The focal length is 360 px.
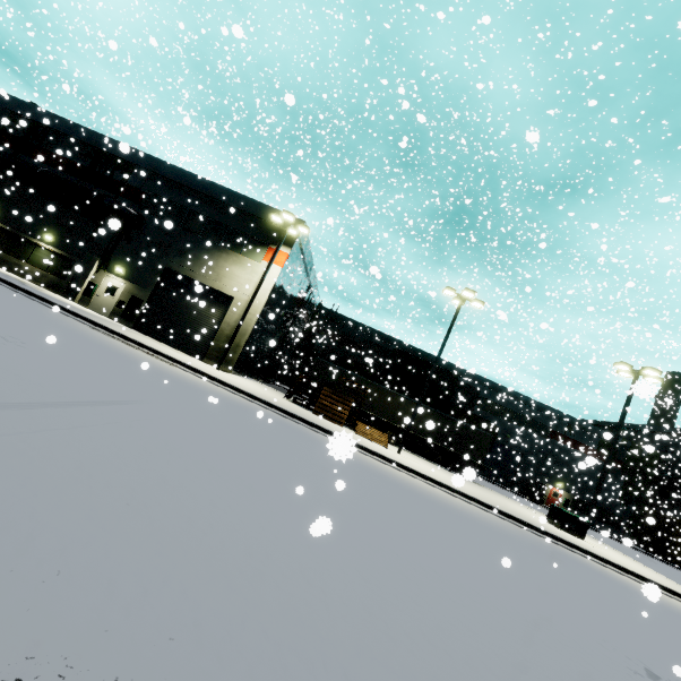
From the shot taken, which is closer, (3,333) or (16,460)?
(16,460)

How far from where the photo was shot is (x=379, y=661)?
2.80m

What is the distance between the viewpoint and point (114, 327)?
17789 millimetres

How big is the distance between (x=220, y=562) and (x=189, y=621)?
0.80m

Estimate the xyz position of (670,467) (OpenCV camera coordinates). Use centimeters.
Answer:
(4173, 1615, 4606)

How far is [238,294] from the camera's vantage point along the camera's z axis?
23178 millimetres

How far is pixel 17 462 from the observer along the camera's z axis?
3243mm

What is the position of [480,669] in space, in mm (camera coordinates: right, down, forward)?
(1301, 3067, 3350)

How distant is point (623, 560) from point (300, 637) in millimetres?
22651

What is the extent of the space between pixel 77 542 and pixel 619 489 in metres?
55.2

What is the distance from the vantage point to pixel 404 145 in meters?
9.25

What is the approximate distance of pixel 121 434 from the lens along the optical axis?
502cm

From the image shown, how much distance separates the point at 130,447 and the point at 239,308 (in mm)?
19006

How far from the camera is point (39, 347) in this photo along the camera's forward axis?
790 centimetres

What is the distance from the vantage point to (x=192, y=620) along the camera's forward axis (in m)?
2.36

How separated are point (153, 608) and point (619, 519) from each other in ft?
182

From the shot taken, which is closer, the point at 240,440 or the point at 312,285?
the point at 240,440

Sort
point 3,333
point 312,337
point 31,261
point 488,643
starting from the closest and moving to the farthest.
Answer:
point 488,643 < point 3,333 < point 31,261 < point 312,337

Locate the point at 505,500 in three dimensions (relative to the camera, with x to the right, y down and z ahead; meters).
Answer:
(9.86, 9.62, 21.70)

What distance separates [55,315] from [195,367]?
5732mm

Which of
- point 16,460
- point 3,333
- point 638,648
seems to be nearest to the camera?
point 16,460

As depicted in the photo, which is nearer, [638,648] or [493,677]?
[493,677]

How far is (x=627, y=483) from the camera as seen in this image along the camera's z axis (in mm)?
42594
